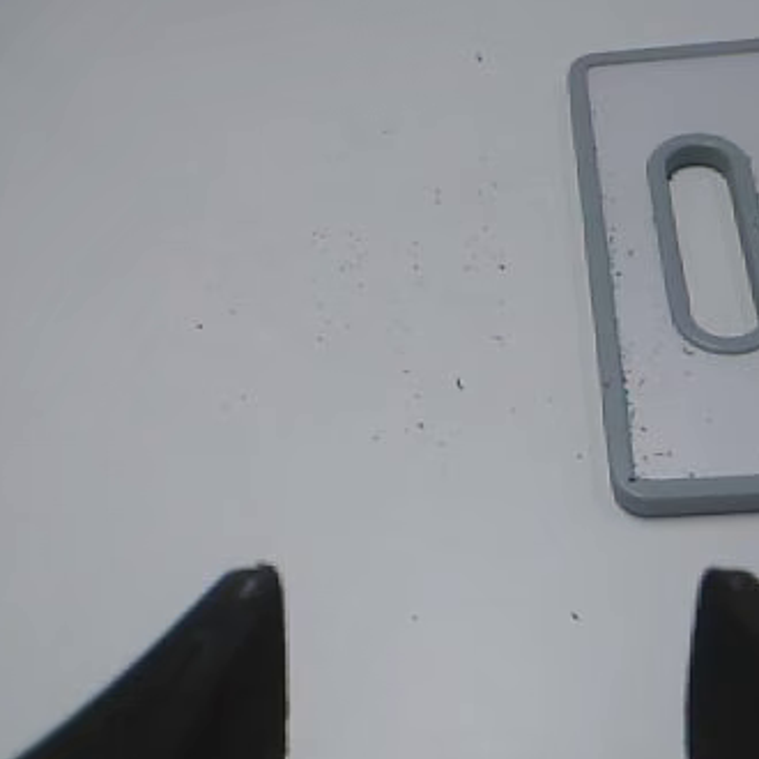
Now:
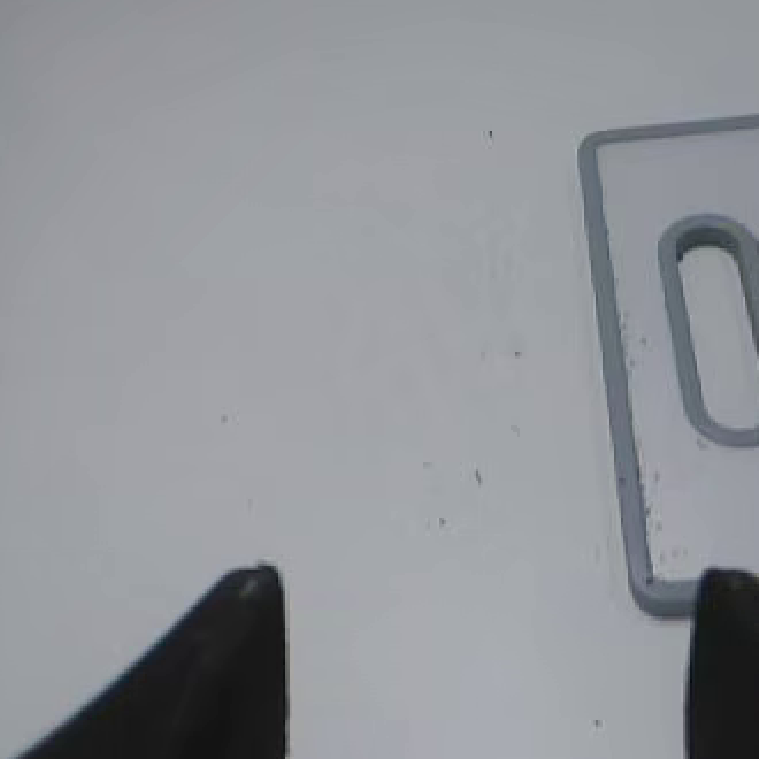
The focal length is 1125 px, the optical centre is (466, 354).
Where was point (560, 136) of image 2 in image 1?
[549, 64]
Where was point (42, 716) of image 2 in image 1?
[1, 613]
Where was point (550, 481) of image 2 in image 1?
[533, 389]
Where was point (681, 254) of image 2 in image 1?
[671, 172]
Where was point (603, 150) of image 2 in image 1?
[594, 73]
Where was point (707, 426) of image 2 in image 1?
[694, 334]
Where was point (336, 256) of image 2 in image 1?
[319, 173]
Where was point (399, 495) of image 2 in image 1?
[377, 401]
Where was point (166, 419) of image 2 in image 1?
[139, 327]
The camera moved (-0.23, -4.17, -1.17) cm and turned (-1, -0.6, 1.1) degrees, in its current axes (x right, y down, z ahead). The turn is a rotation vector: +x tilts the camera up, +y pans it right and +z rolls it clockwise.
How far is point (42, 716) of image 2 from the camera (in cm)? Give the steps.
Same point in image 1: (1, 613)
Lens distortion: small
Corrected for the turn = (1, 613) rotated by (1, 0.6, -1.1) degrees = (21, 600)
Shift in y = 600 - 716 = -116 px
Pixels from centre = 600 - 354 = 246 px
Depth = (focal length × move down - pixels from centre × move ahead) / shift = (1125 × (-4.17) - 246 × (-1.17)) / (-116) = (-4691.25 - (-287.82)) / (-116) = -4403.43 / (-116) = 38.0 cm
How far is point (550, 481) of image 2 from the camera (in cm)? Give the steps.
Same point in image 1: (533, 389)
Lens distortion: small
Corrected for the turn = (533, 389) rotated by (1, 0.6, -1.1) degrees = (545, 368)
Shift in y = 368 - 481 = -113 px
Pixels from centre = 368 - 354 = 14 px
Depth = (focal length × move down - pixels from centre × move ahead) / shift = (1125 × (-4.17) - 14 × (-1.17)) / (-113) = (-4691.25 - (-16.38)) / (-113) = -4674.87 / (-113) = 41.4 cm
